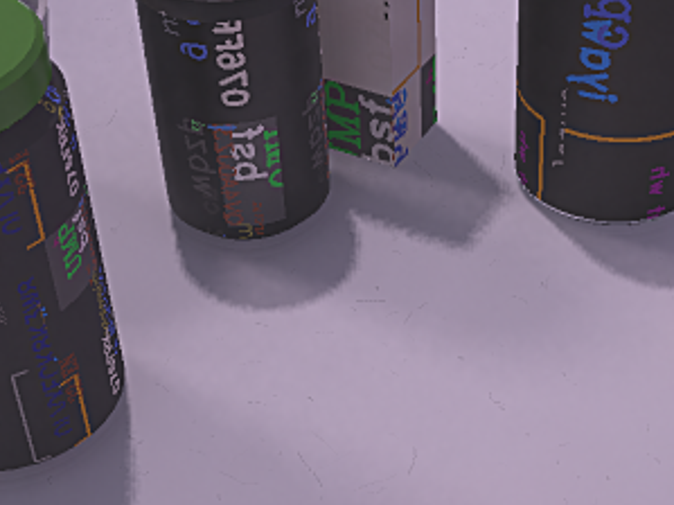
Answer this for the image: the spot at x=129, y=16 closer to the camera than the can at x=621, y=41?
no
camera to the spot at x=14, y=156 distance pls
411 millimetres
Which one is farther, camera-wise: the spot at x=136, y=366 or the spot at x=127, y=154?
the spot at x=127, y=154
